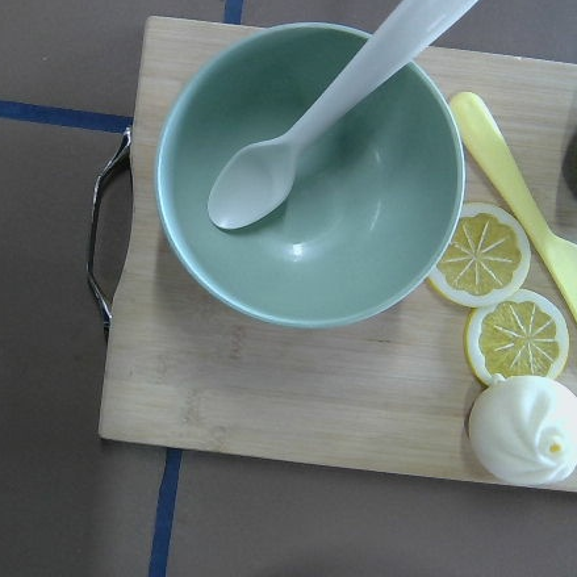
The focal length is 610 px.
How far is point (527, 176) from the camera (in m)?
0.34
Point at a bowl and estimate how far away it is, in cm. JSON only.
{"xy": [343, 234], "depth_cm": 31.6}
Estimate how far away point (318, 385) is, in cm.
34.2
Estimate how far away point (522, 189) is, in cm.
34.0
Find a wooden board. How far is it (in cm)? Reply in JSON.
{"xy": [213, 408], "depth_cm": 34.2}
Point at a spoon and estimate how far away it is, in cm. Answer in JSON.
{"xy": [356, 65], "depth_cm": 26.9}
